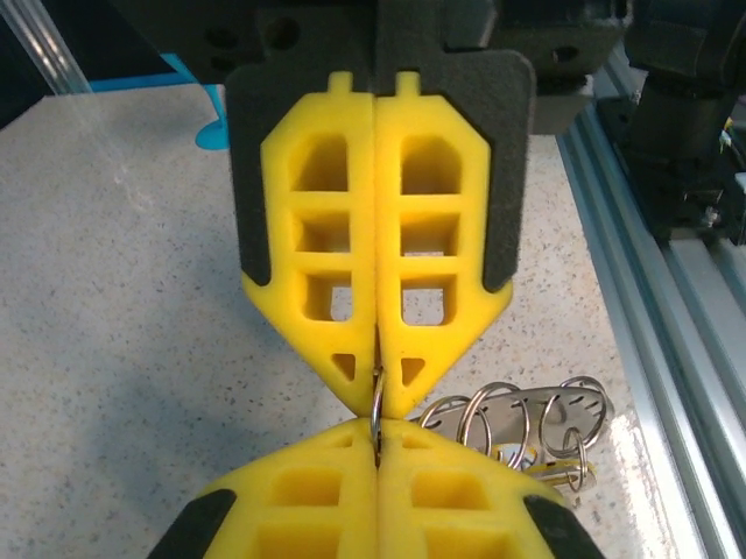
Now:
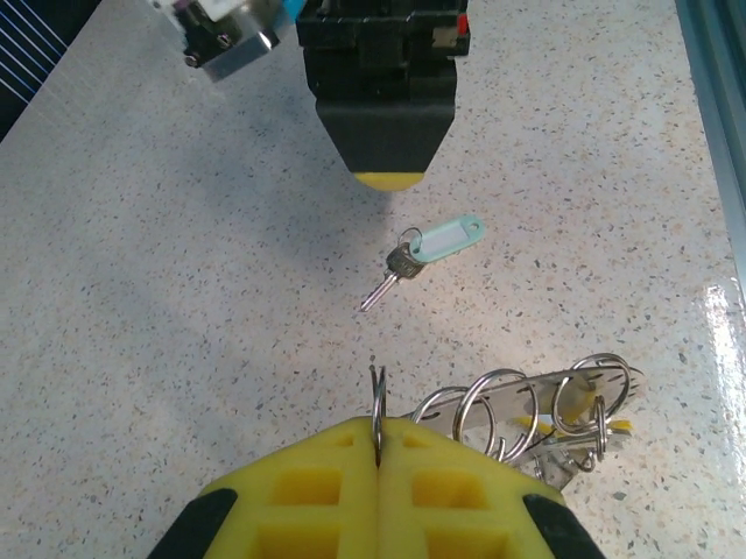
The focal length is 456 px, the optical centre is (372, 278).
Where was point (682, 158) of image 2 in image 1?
[581, 307]
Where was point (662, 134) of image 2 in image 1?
[563, 282]
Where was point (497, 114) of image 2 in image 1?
hidden
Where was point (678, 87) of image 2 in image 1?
[574, 242]
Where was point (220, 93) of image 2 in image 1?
[142, 204]
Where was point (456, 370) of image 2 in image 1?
hidden
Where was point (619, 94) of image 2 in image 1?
[524, 243]
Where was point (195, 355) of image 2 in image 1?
[48, 503]
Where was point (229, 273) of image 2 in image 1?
[114, 398]
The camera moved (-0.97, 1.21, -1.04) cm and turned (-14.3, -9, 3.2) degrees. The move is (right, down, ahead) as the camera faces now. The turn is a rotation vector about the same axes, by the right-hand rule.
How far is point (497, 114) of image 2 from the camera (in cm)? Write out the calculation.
Match in image 1: hidden, so can't triangulate
Depth by eye ~ 32.8 cm
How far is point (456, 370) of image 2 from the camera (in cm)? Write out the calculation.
Match in image 1: hidden, so can't triangulate
Depth by eye ~ 24.7 cm
